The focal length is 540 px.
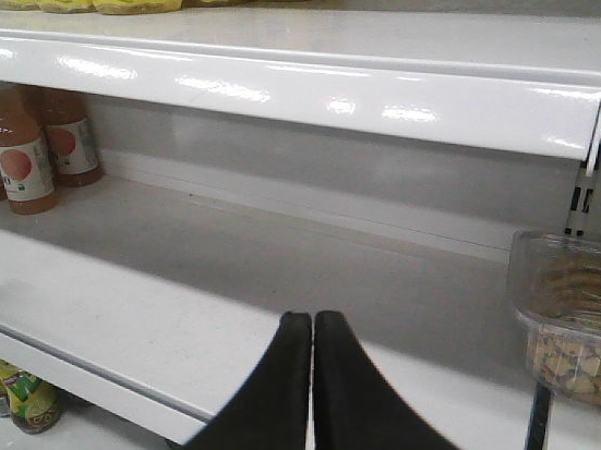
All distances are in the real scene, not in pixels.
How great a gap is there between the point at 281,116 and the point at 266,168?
49.0cm

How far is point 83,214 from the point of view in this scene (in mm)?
811

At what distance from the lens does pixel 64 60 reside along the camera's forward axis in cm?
34.2

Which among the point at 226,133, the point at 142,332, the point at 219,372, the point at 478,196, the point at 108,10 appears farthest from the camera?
the point at 226,133

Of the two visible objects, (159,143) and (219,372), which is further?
(159,143)

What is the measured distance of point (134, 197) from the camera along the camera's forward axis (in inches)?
33.71

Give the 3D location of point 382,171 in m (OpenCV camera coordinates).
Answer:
(0.103, -0.067, 0.671)

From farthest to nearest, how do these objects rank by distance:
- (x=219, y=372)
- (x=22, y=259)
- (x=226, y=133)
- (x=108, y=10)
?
(x=226, y=133)
(x=22, y=259)
(x=219, y=372)
(x=108, y=10)

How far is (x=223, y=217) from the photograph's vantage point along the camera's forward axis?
2.566 feet

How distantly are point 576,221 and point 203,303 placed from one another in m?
0.415

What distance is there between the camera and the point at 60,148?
858 millimetres

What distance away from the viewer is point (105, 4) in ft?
1.379

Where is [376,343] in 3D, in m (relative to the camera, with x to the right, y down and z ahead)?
(0.075, 0.116, 0.524)

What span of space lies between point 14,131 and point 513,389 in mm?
711

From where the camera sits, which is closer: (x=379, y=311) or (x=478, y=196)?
(x=379, y=311)

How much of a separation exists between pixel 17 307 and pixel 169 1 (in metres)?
0.384

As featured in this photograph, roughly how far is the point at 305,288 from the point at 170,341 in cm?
16.0

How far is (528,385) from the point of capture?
47.0 cm

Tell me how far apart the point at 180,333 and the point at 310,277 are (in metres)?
0.164

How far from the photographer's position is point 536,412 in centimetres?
44.7

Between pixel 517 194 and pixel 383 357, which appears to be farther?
pixel 517 194

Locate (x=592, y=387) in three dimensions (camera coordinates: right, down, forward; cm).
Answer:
(23.0, 12.8, 42.3)

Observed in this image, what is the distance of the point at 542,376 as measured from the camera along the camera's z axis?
1.468 ft
